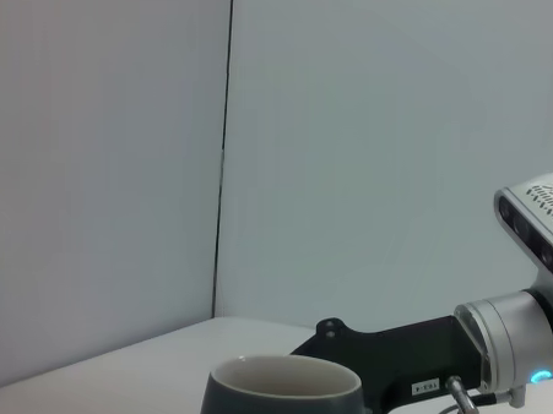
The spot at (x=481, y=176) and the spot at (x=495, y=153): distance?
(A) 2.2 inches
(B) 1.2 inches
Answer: B
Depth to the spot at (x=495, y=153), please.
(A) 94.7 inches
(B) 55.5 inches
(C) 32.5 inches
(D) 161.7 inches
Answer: C
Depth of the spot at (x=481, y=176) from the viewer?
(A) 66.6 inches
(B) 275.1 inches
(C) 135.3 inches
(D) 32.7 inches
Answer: D
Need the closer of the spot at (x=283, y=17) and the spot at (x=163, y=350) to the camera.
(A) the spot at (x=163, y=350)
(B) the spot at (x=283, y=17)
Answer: A
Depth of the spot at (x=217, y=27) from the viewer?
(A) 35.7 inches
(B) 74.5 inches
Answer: A
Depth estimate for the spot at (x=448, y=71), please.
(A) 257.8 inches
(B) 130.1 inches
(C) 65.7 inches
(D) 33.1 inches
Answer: D
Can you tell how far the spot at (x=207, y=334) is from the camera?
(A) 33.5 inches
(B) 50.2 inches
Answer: A
